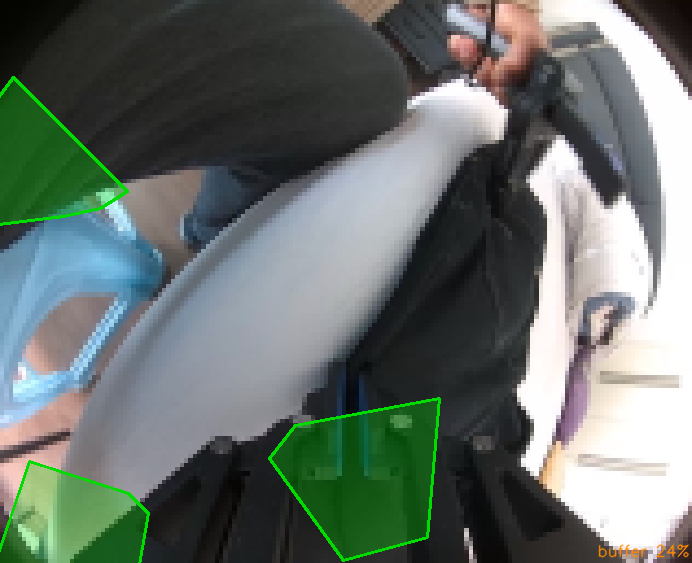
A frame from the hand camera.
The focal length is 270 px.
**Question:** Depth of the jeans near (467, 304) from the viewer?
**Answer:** 14.4 cm

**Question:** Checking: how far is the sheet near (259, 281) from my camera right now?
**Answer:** 11.9 cm

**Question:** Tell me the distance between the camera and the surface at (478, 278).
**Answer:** 15.0 cm

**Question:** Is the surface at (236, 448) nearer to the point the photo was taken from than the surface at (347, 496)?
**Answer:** yes

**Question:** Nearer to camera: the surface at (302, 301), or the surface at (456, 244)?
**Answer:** the surface at (302, 301)

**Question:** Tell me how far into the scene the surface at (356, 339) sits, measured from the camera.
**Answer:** 13.2 cm

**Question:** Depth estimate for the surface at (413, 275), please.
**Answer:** 13.6 cm

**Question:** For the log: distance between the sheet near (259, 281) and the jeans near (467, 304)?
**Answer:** 11.4 cm

